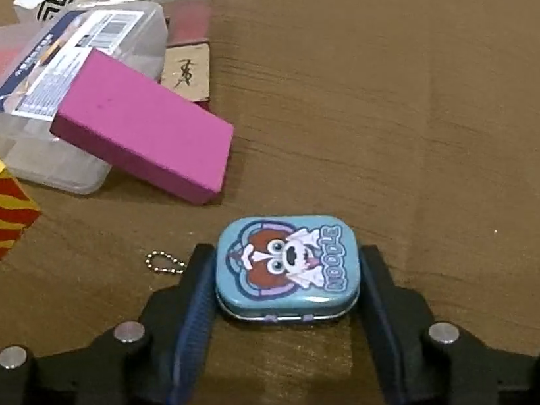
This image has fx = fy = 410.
The Euclidean distance from the small blue cartoon tin near (290, 272) to the pink block near (145, 124) measures 7 cm.
The distance from the camera to the small blue cartoon tin comes out to 10 cm.
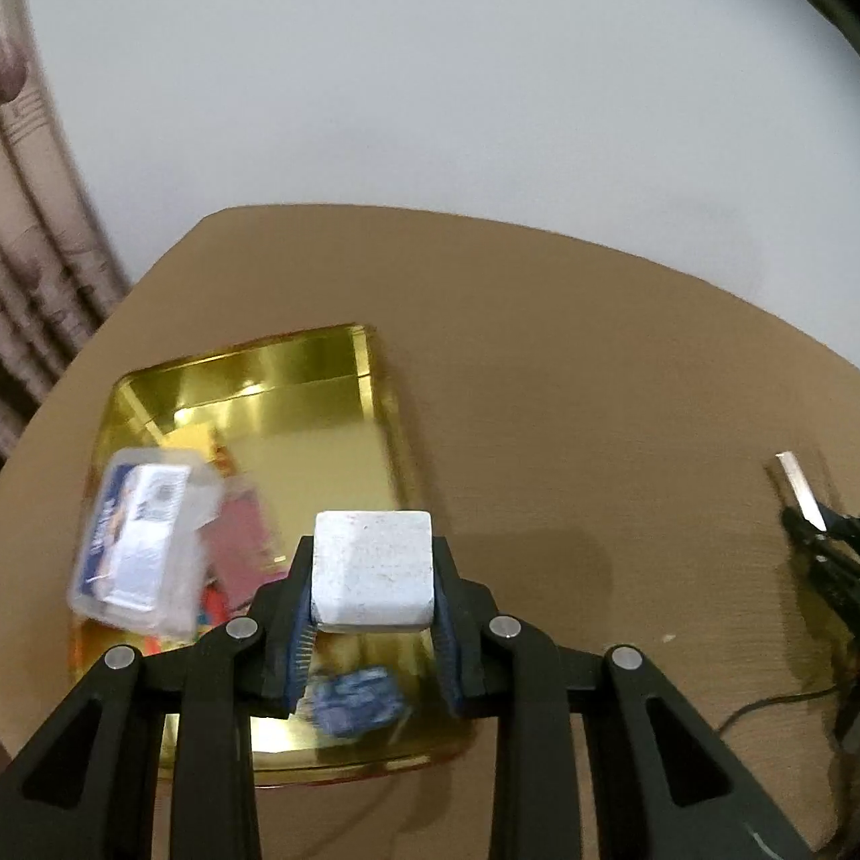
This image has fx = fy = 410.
The Euclidean distance from the white speckled block near (372, 569) to the printed label near (139, 539) measures 13 cm.
The distance from the camera to the white speckled block comes out to 10 cm.
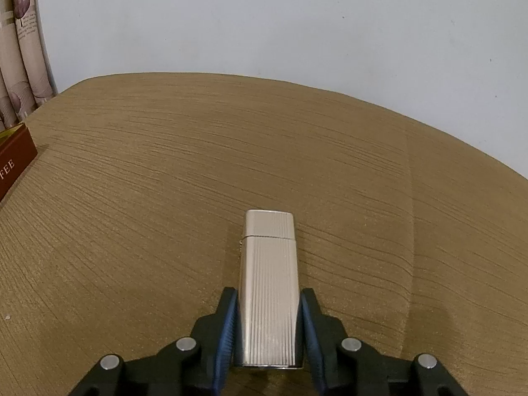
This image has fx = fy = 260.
The Euclidean distance from the ribbed silver lighter near (268, 273) to the table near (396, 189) measures 13 cm.
The distance from the camera to the table comes out to 19 cm.
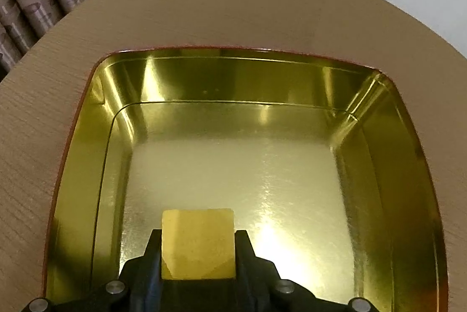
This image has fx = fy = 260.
The Euclidean distance from the open gold tin near (243, 84) to the yellow block near (197, 244) measures 10 cm.
The distance from the camera to the open gold tin comes out to 15 cm.
